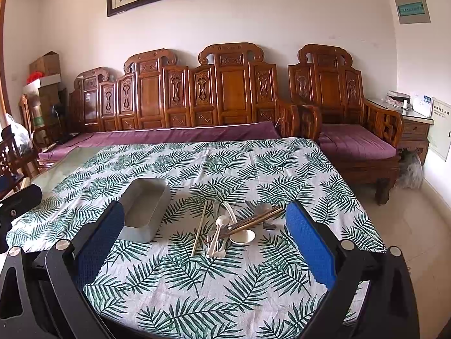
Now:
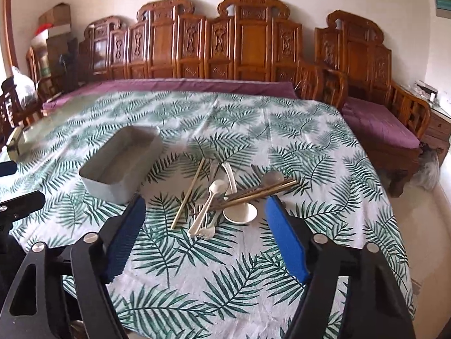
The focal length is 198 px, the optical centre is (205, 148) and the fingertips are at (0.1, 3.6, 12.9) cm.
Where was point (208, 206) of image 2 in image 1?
[218, 235]
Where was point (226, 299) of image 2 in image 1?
[243, 298]
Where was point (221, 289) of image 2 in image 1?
[238, 291]
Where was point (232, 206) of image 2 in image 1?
[235, 233]
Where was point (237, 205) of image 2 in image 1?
[239, 232]
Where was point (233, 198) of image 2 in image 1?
[235, 227]
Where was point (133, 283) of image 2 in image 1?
[170, 299]
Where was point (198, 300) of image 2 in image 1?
[223, 302]
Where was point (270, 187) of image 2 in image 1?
[262, 215]
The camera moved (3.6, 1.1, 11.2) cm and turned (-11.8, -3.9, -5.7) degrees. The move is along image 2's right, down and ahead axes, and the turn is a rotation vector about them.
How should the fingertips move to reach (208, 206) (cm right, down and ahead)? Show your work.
Same point in image 1: (218, 235)
Lens distortion: small
Corrected for the turn = (218, 235) rotated by (11.8, 3.9, 5.7) degrees = (224, 192)
Parallax in x = 224 − 208 = 16 px
Pixels from centre = 224 − 205 = 19 px
Depth = (focal length × move right − pixels from centre × move ahead) ÷ parallax = (198 × 3.6 − 19 × 11.2) ÷ 16 = (712.8 − 212.8) ÷ 16 = 500 ÷ 16 = 31.2 cm
Right of the camera ≈ 0.5 cm
Down from the camera ≈ 9.4 cm
From the fingertips = (right, down, depth) − fingertips = (0.5, 9.4, 31.2) − (0.1, 3.6, 12.9) = (0.4, 5.8, 18.3) cm
Would closing now pinch that exact spot? no
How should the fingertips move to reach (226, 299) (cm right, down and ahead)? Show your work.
Same point in image 1: (243, 298)
Lens distortion: too large to triangulate
Depth by eye ≈ 20.4 cm
Right of the camera ≈ 2.8 cm
Down from the camera ≈ 20.0 cm
From the fingertips = (right, down, depth) − fingertips = (2.8, 20.0, 20.4) − (0.1, 3.6, 12.9) = (2.7, 16.4, 7.5) cm
Would closing now pinch that exact spot? no
